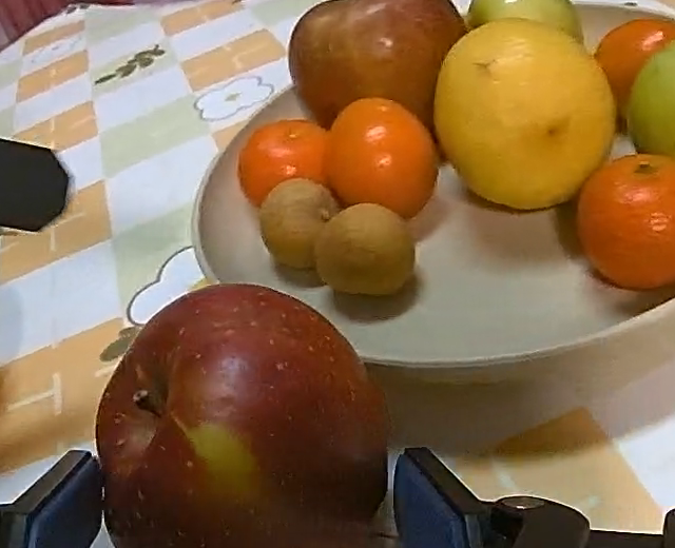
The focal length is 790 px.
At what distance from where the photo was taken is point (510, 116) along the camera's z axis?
20.6 centimetres

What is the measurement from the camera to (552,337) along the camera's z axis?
202 mm

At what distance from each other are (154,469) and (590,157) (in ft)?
0.492

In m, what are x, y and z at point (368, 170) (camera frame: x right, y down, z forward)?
(0.010, -0.032, 0.241)

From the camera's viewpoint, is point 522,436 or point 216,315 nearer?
point 216,315

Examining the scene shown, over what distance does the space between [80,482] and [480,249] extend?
153mm

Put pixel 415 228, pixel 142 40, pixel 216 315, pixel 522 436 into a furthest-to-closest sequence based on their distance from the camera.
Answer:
1. pixel 142 40
2. pixel 415 228
3. pixel 522 436
4. pixel 216 315

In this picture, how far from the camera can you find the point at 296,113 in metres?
0.307

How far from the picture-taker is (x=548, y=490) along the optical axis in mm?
173

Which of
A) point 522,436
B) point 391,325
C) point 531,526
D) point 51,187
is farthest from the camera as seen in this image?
point 391,325

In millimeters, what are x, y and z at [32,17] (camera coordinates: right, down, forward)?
(-343, -296, 818)

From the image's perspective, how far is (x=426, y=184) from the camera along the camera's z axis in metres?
0.244

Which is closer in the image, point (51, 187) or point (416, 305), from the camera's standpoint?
point (51, 187)

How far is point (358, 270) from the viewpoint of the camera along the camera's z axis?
22.2 centimetres

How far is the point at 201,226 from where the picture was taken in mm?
249

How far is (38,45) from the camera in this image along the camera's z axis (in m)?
0.581

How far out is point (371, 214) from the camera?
22.4 cm

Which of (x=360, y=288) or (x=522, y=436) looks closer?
(x=522, y=436)

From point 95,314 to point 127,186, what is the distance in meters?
0.089

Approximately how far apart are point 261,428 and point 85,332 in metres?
0.169

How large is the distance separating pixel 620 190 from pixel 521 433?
66 millimetres

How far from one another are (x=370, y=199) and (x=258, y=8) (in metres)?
0.293

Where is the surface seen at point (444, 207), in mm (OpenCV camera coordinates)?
(35, -22, 258)
